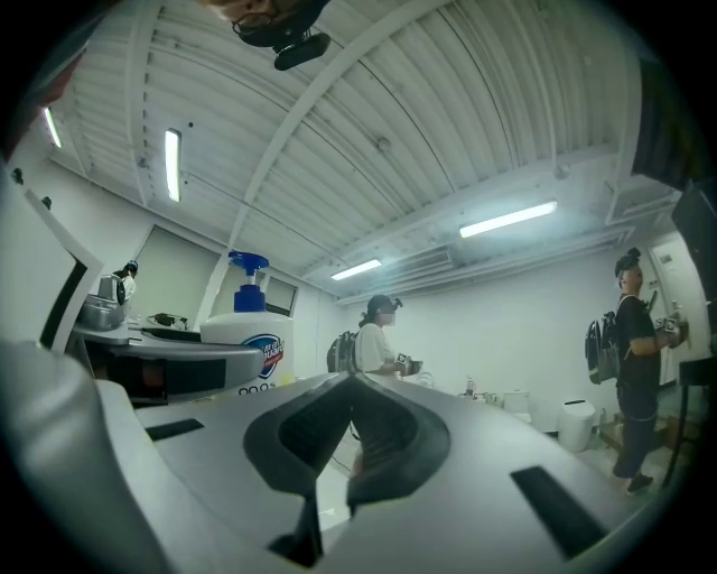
the spot at pixel (424, 346) camera range (m) ... 2.83
the bottle near (248, 331) observed depth (m) ... 0.12
sensor-to-spot at pixel (416, 233) distance (m) ... 2.31
far object the spot at pixel (493, 311) vs the spot at pixel (322, 360) ... spot at pixel (322, 360)
depth reading for the spot at pixel (458, 188) (m) ... 1.55
camera range to the spot at pixel (425, 270) (m) ... 2.73
est. distance the spot at pixel (416, 233) to the bottle near (248, 331) (m) ... 2.53
